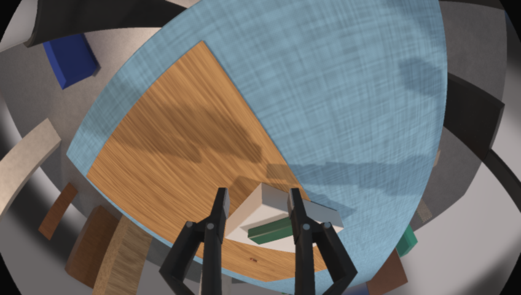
Input: Range to the box near <271, 210>? Report lengths in cm. Answer in JSON.
Output: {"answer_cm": 16.7}
Input: How much left-right adjustment before the fingers are lined up with the point at <193, 164>? Report lengths in cm. Answer in JSON. Count right as positive.
Output: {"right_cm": -6.8}
Input: How much does the wrist need to advance for the fingertips to be even with the point at <248, 139>? Report lengths in cm. Answer in JSON.
Output: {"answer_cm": 3.7}
Input: Should the jaws be shifted right to match up with the box near <271, 210>? Answer in JSON.
Output: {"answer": true}
Input: quick check: the block near <271, 231> left or right of the tool tip
Answer in JSON.
Output: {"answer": "right"}
Input: Forward gap along the tool axis between gripper tips and the point at <193, 164>? Report lengths in cm. Answer in JSON.
Output: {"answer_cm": 3.6}
Input: Estimate how far the point at <200, 139> sits to the left or right of the gripper tips. Report lengths in cm. Answer in JSON. Positive means right.
Output: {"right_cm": -5.3}
